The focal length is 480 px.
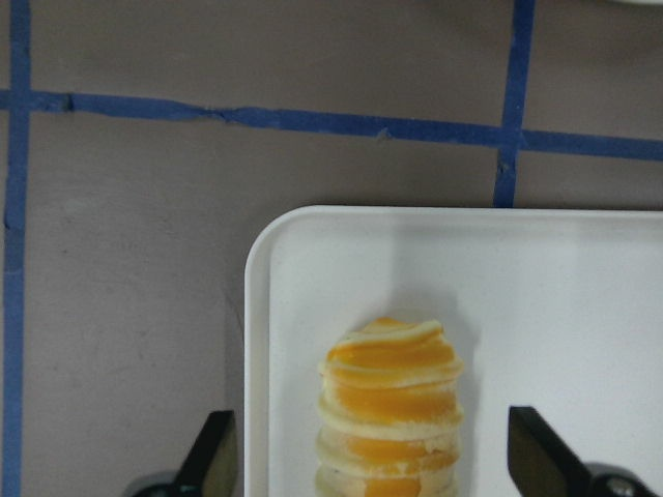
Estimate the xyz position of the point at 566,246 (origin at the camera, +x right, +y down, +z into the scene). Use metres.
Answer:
(0.114, -0.001, 0.236)

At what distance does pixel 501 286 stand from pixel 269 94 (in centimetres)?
14.6

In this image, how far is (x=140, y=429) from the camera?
246 mm

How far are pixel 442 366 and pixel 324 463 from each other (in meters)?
0.068

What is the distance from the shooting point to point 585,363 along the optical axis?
242 mm

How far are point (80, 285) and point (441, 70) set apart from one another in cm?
20.5

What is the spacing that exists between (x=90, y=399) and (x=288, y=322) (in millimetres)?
109

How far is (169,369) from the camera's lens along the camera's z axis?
24.3cm

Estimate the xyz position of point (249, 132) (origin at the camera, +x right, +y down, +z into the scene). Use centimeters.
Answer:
(-4.1, -5.6, 23.2)

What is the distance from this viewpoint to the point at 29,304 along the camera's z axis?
0.785ft

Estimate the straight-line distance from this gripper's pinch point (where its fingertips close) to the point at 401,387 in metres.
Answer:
0.047

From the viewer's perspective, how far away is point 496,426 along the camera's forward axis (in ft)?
0.805

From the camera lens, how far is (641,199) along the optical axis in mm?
236

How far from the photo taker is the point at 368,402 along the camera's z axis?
0.667 ft

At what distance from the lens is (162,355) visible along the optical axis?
0.795ft

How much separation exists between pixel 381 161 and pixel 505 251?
75 mm

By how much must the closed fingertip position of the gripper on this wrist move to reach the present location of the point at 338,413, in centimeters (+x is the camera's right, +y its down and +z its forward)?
(-1.0, 1.4, 4.8)

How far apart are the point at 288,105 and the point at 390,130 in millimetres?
50

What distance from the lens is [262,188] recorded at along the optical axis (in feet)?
0.769

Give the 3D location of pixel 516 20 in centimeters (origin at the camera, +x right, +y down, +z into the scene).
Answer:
(8.7, -10.8, 22.8)

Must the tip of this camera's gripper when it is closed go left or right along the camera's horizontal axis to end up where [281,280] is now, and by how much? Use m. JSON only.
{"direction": "left", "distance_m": 0.037}

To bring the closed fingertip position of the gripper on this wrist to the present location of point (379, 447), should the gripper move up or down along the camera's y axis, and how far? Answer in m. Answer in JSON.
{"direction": "down", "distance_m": 0.026}
